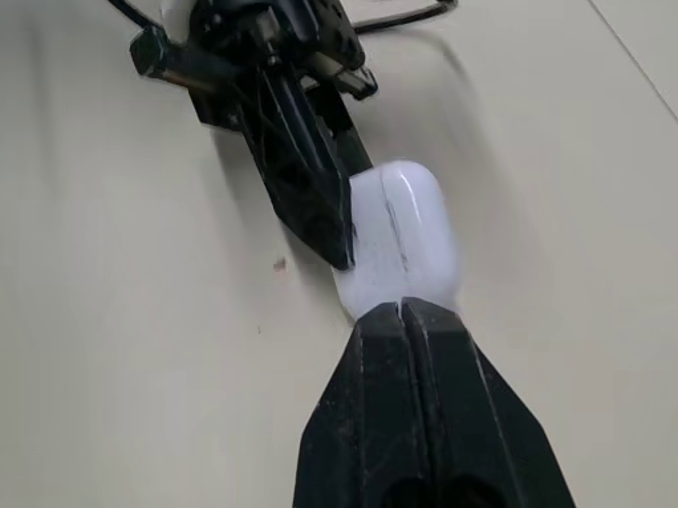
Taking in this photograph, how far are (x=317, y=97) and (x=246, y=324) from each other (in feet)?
0.304

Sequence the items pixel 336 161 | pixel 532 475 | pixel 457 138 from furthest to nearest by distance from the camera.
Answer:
pixel 457 138 > pixel 336 161 > pixel 532 475

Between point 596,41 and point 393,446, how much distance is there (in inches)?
12.19

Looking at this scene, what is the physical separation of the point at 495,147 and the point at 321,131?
0.369ft

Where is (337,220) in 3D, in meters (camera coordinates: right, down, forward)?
(0.000, -0.010, 0.165)

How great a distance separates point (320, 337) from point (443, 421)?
13.2cm

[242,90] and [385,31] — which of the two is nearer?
[242,90]

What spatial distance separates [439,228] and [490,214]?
8.0cm

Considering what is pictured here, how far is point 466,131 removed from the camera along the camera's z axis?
0.251 meters

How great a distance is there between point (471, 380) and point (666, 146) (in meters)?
0.257

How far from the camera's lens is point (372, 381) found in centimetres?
6.8

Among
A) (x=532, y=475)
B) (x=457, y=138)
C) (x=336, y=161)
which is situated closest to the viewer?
(x=532, y=475)

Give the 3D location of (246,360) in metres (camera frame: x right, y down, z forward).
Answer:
(-0.033, 0.038, 0.187)

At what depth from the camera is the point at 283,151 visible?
6.73 inches

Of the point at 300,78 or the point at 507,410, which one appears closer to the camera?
the point at 507,410

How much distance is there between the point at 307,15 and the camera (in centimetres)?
16.9

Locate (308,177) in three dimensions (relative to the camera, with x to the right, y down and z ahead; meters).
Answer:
(-0.010, -0.025, 0.167)

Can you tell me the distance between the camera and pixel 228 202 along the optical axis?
217mm

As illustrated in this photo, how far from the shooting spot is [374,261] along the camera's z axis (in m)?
0.164

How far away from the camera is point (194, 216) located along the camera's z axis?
21.2 centimetres

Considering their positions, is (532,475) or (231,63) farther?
(231,63)

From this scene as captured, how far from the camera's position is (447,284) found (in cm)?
15.2

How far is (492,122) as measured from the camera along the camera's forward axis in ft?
0.838
